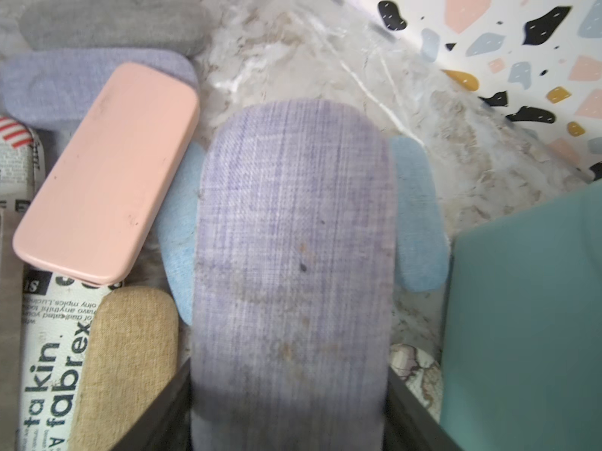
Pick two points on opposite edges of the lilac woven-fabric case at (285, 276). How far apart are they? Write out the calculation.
Physical size ≈ 5.6 cm
Edge pixels: (195, 272), (392, 282)
Apparent size = √((392 − 195)² + (282 − 272)²) = 197 px
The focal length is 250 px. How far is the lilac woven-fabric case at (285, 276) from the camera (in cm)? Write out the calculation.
Depth = focal length × physical size ÷ apparent size = 250 × 5.6 ÷ 197 = 7.1 cm
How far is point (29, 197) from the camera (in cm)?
20.3
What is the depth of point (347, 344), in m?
0.067
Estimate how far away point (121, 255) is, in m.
0.175
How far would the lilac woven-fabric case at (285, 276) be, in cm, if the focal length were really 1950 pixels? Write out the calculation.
Depth = focal length × physical size ÷ apparent size = 1950 × 5.6 ÷ 197 = 55.4 cm
